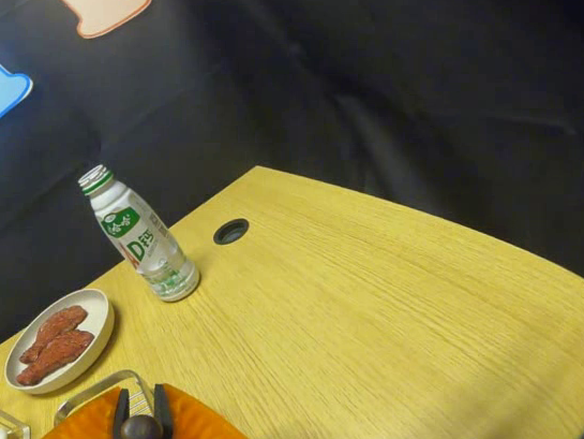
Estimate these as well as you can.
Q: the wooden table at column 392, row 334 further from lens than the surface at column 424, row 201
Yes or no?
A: No.
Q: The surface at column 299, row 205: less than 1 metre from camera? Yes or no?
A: Yes.
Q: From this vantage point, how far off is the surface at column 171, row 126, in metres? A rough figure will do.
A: Roughly 0.60 metres from the viewpoint.
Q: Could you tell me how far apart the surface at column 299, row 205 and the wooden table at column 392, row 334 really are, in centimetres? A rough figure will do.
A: Roughly 29 centimetres.
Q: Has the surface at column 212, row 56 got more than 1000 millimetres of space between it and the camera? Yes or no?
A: No.
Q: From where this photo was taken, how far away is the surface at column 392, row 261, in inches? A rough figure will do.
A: Somewhere near 13 inches.
